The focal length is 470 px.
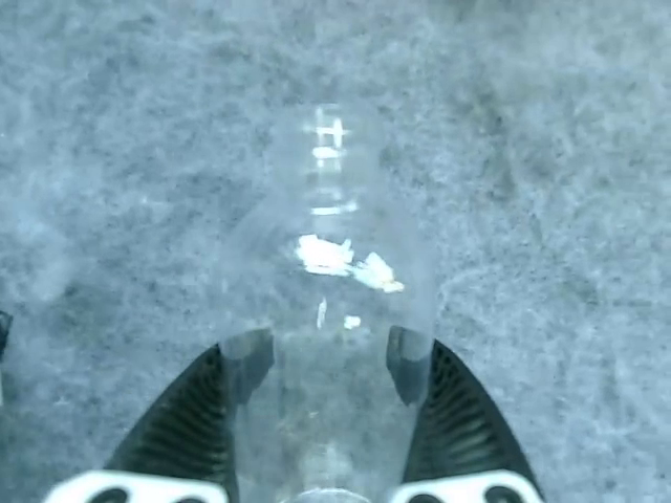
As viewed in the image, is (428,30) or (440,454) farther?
(428,30)

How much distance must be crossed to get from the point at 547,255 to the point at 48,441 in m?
0.15

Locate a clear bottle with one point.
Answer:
[327, 253]

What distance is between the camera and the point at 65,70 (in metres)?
0.13

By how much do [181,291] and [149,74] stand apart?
2.45 inches

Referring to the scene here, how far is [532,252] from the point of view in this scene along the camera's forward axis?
0.453 ft

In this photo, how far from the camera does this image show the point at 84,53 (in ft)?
0.44

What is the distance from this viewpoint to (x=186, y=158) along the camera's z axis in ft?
0.44

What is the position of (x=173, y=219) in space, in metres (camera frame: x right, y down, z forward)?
(-0.049, -0.009, 0.134)

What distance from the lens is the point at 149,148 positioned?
0.441 feet

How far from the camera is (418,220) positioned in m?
0.14

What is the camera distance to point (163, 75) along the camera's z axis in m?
0.14

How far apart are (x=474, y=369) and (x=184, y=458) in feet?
0.28

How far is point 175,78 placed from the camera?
135 mm

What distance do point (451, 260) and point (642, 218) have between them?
0.189 feet

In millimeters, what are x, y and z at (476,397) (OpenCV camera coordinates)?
(26, 30, 96)

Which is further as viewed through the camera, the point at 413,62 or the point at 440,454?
the point at 413,62
